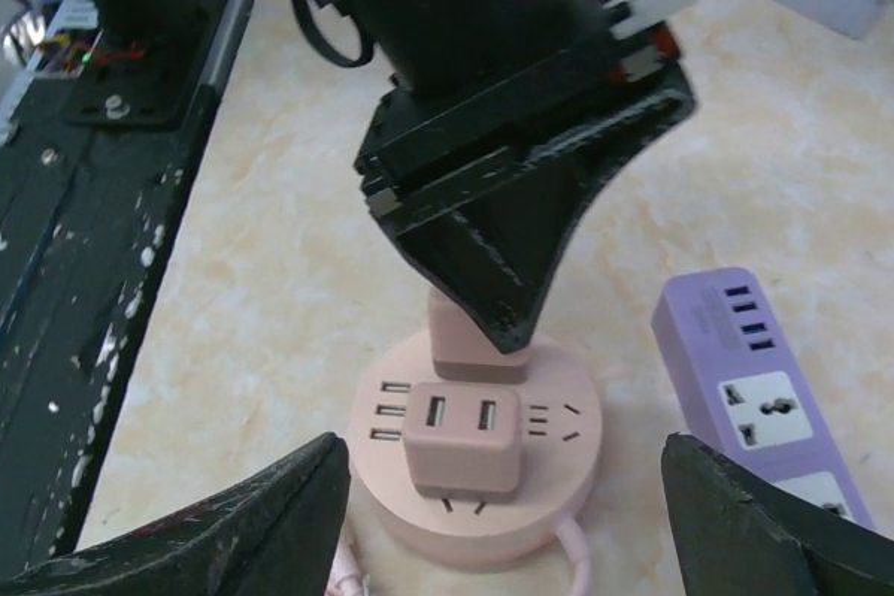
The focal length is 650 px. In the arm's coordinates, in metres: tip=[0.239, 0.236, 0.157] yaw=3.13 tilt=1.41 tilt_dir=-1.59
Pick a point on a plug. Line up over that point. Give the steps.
Plug: at (461, 424)
Spot straight below the gripper: (497, 588)
Gap right in the image ≈ -0.014 m
Gap up in the image ≈ 0.037 m
Image right, in the arm's axes = (cos(yaw), sin(yaw)) = (cos(3.13), sin(3.13)) = (-1.000, 0.012)
Image up, in the arm's axes = (-sin(yaw), cos(yaw)) = (-0.012, -1.000)
Move = gap right * image right + gap up * image up = -0.014 * (-1.000, 0.012) + 0.037 * (-0.012, -1.000) = (0.014, -0.037) m
Goal = tip + move = (0.239, 0.236) + (0.014, -0.037) = (0.253, 0.199) m
Length of the move = sqrt(0.014^2 + (-0.037)^2) = 0.040 m
Lined up before moving (within 0.02 m)? 0.040 >= 0.02, so no
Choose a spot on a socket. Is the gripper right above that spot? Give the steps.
Socket: at (742, 392)
Spot straight below the gripper: (497, 588)
Gap right in the image ≈ 0.108 m
Gap up in the image ≈ 0.078 m
Image right, in the arm's axes = (cos(yaw), sin(yaw)) = (cos(3.13), sin(3.13)) = (-1.000, 0.012)
Image up, in the arm's axes = (-sin(yaw), cos(yaw)) = (-0.012, -1.000)
Move = gap right * image right + gap up * image up = 0.108 * (-1.000, 0.012) + 0.078 * (-0.012, -1.000) = (-0.109, -0.077) m
Goal = tip + move = (0.239, 0.236) + (-0.109, -0.077) = (0.130, 0.159) m
Length of the move = sqrt((-0.109)^2 + (-0.077)^2) = 0.133 m
Lined up (within 0.02 m)? 0.133 >= 0.02, so no
